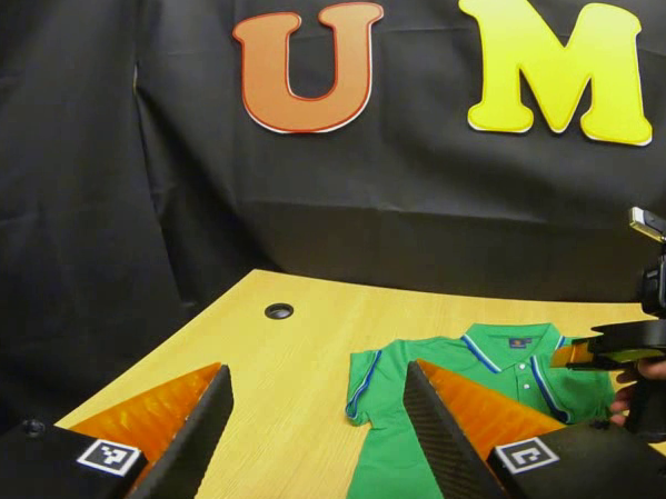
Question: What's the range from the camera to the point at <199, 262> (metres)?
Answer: 0.793 metres

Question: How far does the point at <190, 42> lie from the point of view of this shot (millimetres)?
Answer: 577 millimetres

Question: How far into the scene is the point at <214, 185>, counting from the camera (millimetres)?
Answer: 694 millimetres

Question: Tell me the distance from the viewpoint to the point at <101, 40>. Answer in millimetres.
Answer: 505 millimetres

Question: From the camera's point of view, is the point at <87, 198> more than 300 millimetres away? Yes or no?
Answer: yes

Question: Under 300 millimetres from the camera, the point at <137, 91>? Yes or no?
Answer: no

